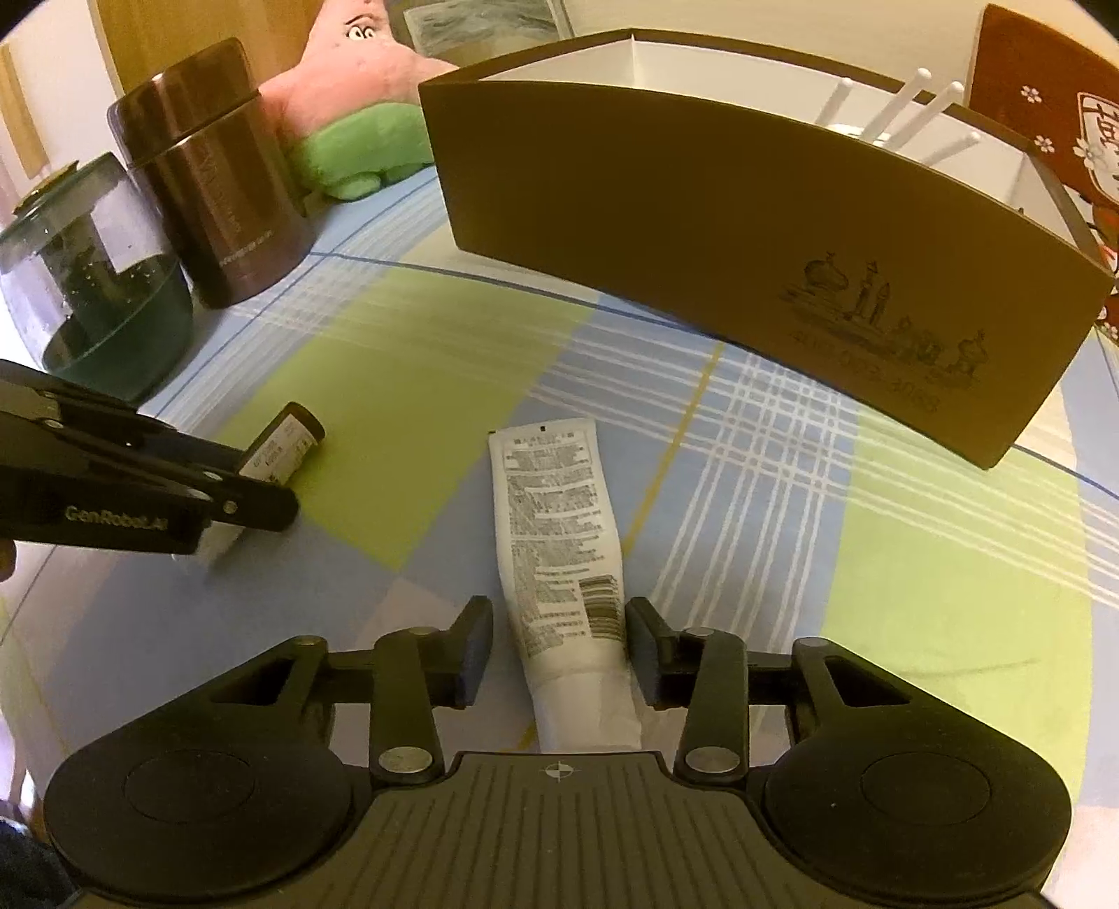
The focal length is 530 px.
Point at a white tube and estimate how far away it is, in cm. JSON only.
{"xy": [560, 532], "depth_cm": 16.2}
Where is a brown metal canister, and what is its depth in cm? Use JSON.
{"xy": [217, 182], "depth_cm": 25.0}
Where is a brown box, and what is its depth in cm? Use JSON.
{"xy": [735, 210], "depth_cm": 18.5}
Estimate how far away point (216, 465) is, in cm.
19.4
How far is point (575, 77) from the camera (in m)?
0.311
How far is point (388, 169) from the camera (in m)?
0.390
